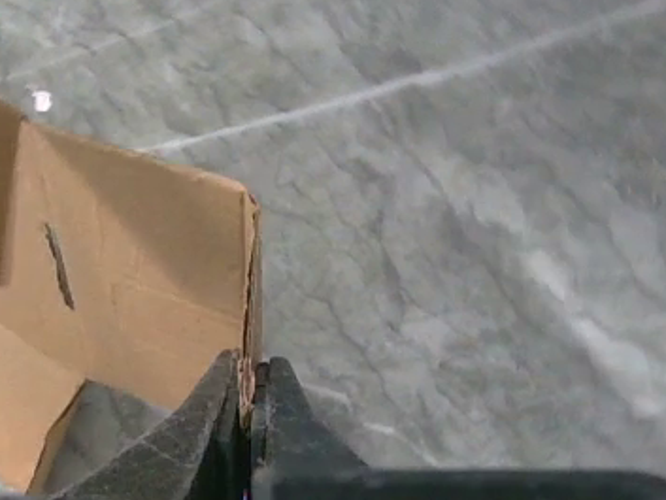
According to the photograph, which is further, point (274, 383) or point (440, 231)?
point (440, 231)

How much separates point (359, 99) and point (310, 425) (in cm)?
12.9

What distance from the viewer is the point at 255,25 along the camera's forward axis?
0.742 feet

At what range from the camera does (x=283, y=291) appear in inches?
8.37

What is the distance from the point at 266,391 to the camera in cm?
11.8

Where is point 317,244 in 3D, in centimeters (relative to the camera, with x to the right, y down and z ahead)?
(-0.5, -0.1, 21.1)

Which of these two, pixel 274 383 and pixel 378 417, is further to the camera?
pixel 378 417

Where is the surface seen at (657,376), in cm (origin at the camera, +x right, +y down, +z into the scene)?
(7.7, 3.0, 18.1)

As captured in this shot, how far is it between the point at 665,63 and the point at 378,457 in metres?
0.124

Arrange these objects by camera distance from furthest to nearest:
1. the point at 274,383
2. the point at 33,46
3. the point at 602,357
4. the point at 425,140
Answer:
1. the point at 33,46
2. the point at 425,140
3. the point at 602,357
4. the point at 274,383

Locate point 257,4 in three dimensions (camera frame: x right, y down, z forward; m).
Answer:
(-0.023, -0.074, 0.227)

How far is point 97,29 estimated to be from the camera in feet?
0.801

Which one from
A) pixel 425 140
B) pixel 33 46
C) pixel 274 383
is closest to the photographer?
pixel 274 383

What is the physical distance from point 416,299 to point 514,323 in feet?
0.086

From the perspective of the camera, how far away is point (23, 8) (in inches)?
10.04

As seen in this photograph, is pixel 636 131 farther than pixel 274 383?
Yes

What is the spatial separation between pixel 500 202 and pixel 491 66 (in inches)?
1.45

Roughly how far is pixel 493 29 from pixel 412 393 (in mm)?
100

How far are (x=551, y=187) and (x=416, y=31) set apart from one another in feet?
0.190

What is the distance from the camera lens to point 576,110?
195mm

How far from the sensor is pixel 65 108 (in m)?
0.244

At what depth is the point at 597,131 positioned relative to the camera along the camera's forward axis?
193 mm

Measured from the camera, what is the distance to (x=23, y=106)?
25.0cm
